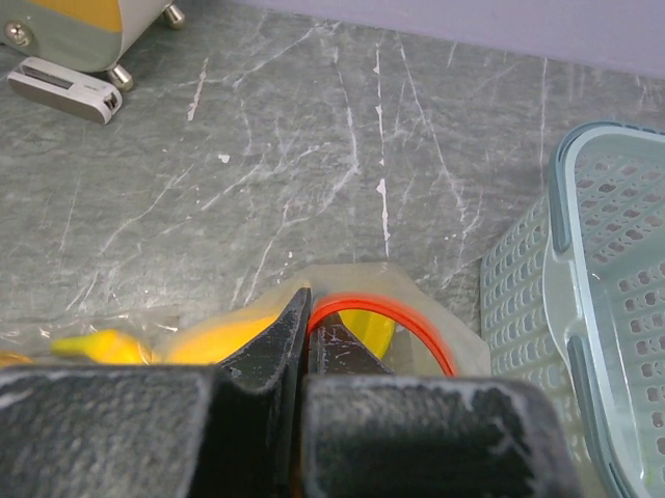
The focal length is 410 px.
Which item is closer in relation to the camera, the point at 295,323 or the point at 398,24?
the point at 295,323

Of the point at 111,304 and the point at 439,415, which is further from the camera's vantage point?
the point at 111,304

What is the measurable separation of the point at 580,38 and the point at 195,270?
644 millimetres

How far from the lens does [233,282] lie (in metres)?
0.383

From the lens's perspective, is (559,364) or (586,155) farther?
(586,155)

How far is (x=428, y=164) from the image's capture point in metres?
0.489

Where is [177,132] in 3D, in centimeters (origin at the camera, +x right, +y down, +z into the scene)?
(-17.0, -13.2, 44.7)

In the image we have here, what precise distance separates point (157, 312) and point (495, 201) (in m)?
0.387

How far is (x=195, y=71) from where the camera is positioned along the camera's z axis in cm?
49.2

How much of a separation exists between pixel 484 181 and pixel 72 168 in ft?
1.497

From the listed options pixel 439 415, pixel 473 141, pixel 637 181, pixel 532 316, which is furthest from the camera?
pixel 473 141

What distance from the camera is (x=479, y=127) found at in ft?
1.752

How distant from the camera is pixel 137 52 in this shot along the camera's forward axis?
0.489m

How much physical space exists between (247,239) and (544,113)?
1.495 feet

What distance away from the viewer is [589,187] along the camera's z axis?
0.355 meters

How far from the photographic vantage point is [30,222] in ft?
1.231

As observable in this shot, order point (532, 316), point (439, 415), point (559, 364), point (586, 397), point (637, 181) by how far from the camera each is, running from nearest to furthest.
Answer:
point (439, 415) < point (586, 397) < point (559, 364) < point (532, 316) < point (637, 181)

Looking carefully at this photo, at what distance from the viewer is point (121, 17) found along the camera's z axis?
0.360 metres

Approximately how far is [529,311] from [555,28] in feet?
1.637

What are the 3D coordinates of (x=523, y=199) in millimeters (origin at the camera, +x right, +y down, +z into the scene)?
(233, -63, 491)

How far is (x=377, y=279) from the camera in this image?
1.332 ft

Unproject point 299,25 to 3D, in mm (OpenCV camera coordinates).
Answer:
(-44, -315, 561)

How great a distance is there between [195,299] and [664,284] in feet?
1.458
